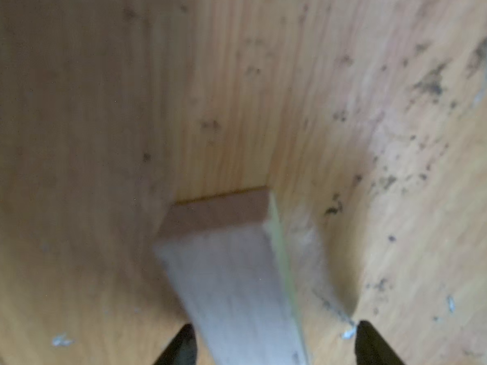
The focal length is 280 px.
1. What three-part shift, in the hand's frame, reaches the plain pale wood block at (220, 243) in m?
left 0.012 meters, then up 0.046 meters, then back 0.010 meters
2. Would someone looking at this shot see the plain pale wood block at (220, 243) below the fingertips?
no
